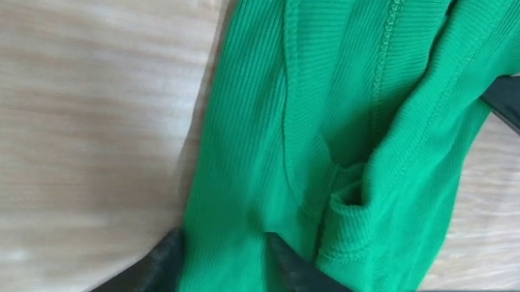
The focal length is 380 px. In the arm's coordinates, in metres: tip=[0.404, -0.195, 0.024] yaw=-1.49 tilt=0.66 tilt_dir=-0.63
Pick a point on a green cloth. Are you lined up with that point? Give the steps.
Green cloth: at (346, 114)
Going straight down, the gripper lands at: (223, 236)
Error right in the image ~ 0.058 m
Error up in the image ~ 0.043 m
Image right, in the arm's axes = (cos(yaw), sin(yaw)) = (cos(-1.49), sin(-1.49)) = (0.081, -0.997)
Image up, in the arm's axes = (-sin(yaw), cos(yaw)) = (0.997, 0.081)
Move = error right * image right + error up * image up = 0.058 * (0.081, -0.997) + 0.043 * (0.997, 0.081) = (0.048, -0.054) m
New position = tip + move = (0.404, -0.195) + (0.048, -0.054) = (0.452, -0.249) m
Length of the move = sqrt(0.048**2 + (-0.054)**2) = 0.072 m
Lined up (within 0.02 m)? 0.072 >= 0.02, so no
